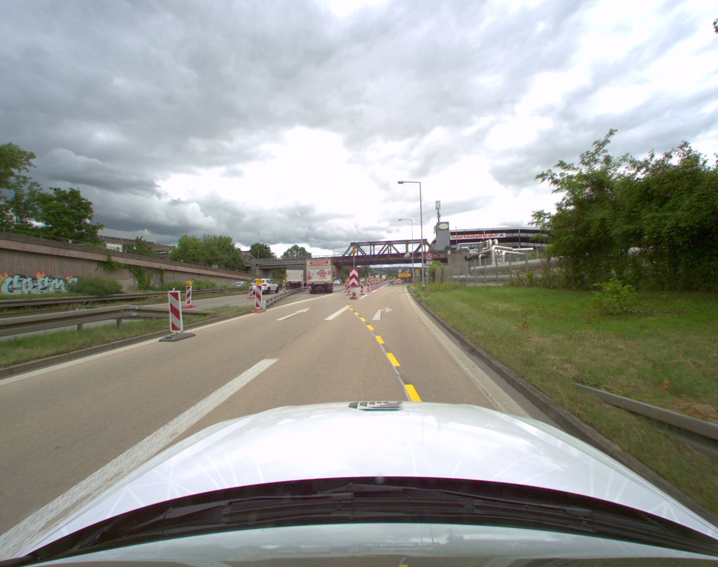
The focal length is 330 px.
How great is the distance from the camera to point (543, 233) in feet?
49.9

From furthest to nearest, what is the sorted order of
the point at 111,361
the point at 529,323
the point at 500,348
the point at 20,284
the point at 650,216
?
the point at 20,284, the point at 650,216, the point at 529,323, the point at 111,361, the point at 500,348

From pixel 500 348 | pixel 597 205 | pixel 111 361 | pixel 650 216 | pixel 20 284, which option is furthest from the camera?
pixel 20 284

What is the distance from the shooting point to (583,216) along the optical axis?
14.4 metres

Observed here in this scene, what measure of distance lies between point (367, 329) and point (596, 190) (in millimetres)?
11489

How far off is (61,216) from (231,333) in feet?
145

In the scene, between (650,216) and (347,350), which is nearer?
(347,350)

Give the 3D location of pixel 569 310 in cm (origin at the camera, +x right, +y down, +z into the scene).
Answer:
(682, 86, 1042)

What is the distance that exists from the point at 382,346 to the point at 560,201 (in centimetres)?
1171

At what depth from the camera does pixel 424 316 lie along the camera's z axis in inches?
497

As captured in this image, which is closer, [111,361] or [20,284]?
[111,361]

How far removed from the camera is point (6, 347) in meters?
6.67

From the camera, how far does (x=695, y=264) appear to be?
988cm

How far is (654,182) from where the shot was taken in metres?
10.2

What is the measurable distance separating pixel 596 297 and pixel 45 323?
14359 mm

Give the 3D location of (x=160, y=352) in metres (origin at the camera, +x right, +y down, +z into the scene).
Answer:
(-4.25, 1.45, 7.31)

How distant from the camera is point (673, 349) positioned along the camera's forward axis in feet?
17.0

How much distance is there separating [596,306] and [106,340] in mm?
12955

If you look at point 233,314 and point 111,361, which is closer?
point 111,361

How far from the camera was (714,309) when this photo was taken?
773cm

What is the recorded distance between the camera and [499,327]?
25.4 feet

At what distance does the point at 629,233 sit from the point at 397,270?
6319 cm

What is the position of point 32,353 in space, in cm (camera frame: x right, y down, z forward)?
(-601, 127, 636)
